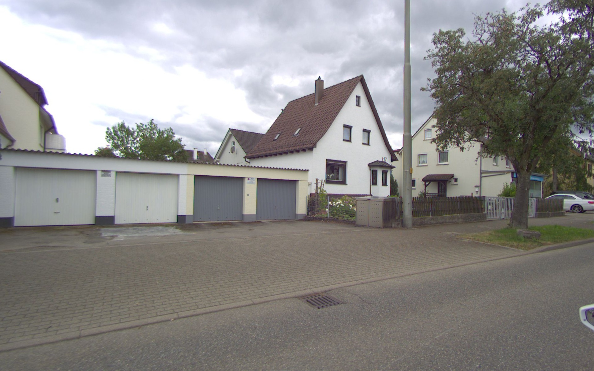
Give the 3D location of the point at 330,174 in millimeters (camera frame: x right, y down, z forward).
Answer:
(2771, -1143, 26687)

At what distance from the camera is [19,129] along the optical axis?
61.6 ft

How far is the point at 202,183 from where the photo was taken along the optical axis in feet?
47.2

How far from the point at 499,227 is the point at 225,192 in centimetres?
1172

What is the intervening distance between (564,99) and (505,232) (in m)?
4.78

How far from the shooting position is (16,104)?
18.7 m

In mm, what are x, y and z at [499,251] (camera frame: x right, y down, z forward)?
(5133, 1582, 7819)

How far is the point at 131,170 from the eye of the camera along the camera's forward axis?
42.4 feet

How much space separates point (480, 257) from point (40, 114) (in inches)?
1075

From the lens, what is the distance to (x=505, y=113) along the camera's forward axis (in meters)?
10.8

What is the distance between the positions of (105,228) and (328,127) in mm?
14745

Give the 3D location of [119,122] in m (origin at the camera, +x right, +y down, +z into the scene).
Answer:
(-26.38, -9.23, 44.65)

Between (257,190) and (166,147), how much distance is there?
20.1m

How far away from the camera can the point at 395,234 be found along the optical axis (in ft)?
32.5

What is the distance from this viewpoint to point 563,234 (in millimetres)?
10417

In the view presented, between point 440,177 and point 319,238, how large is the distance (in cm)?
2572

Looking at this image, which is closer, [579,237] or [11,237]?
[11,237]

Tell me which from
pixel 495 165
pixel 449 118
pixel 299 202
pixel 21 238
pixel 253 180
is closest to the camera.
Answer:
pixel 21 238

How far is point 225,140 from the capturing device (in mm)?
42129

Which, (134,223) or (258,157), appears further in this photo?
(258,157)

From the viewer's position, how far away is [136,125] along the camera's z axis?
1770 inches

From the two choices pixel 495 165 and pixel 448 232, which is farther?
pixel 495 165

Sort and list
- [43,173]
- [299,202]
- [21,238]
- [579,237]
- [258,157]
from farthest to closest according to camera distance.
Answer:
[258,157]
[299,202]
[43,173]
[579,237]
[21,238]
